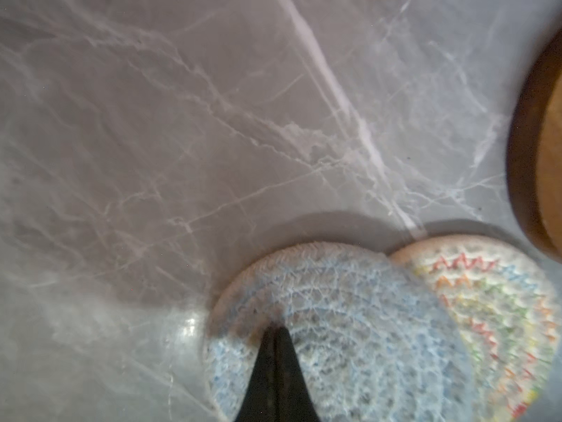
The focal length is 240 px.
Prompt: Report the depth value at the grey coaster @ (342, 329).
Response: 9.0 centimetres

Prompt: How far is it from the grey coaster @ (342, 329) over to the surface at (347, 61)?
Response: 9.1 centimetres

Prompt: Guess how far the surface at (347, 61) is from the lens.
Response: 8.2 centimetres

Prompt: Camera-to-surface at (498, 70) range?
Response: 8.7 centimetres

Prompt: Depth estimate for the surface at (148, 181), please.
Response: 8.5 centimetres

